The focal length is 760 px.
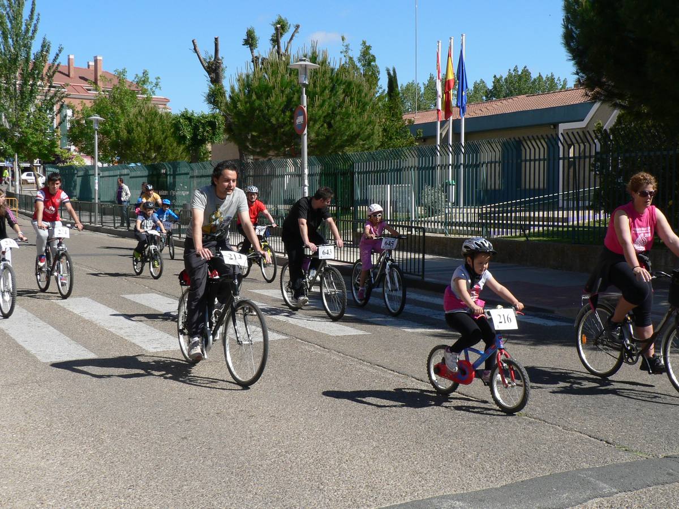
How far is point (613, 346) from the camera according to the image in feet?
20.9

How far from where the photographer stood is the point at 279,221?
21.5 m

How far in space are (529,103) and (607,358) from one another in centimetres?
3678

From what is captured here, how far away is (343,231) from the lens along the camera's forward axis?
18531 millimetres

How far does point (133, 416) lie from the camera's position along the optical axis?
535 cm

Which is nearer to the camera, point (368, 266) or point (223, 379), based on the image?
point (223, 379)

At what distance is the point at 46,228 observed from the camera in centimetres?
1145

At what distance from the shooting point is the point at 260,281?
14.0m

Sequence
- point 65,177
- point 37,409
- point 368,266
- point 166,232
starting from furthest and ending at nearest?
point 65,177, point 166,232, point 368,266, point 37,409

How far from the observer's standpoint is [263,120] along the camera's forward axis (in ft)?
105

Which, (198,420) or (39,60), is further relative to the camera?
(39,60)

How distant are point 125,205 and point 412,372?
79.3 feet

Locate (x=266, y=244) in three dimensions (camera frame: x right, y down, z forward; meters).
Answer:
(-1.36, -0.18, 14.15)

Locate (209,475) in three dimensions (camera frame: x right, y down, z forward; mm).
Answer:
(-726, 1229, 4215)

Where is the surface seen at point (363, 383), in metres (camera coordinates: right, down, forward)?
(0.20, 1.09, 6.37)

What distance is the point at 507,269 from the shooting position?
15.0 metres

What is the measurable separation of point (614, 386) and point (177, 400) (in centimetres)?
356

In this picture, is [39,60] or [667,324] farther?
[39,60]

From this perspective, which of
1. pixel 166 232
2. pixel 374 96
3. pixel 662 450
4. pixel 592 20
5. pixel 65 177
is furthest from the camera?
pixel 65 177

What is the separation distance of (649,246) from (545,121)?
28.7 meters

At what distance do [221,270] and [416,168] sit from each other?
11.7 meters

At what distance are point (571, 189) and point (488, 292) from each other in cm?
385

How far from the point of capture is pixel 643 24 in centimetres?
1158
